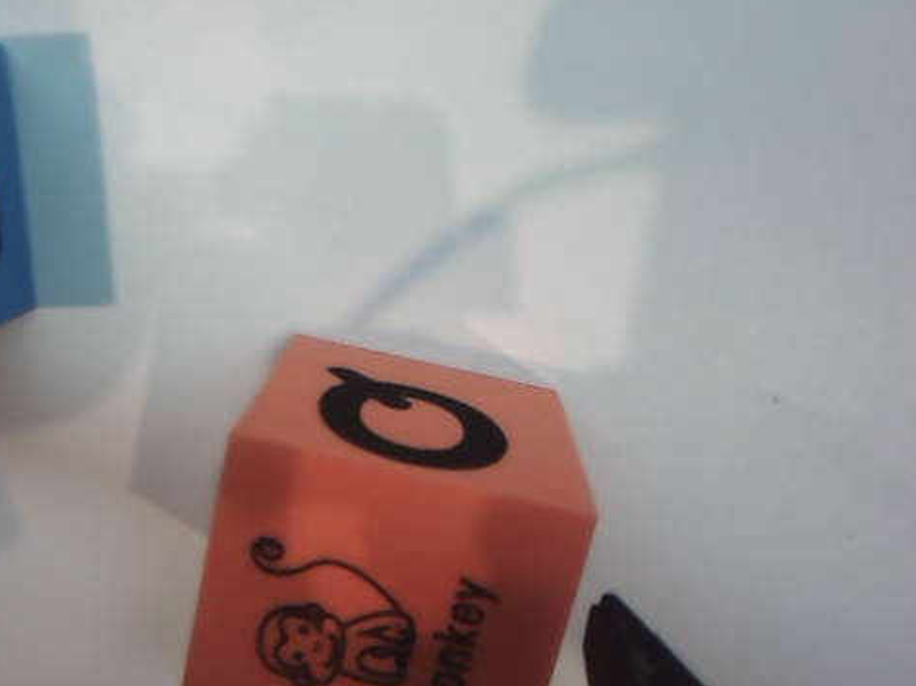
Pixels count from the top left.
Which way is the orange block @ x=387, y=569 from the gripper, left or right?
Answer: right
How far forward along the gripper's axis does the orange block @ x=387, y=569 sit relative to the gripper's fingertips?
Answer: approximately 2.0 centimeters
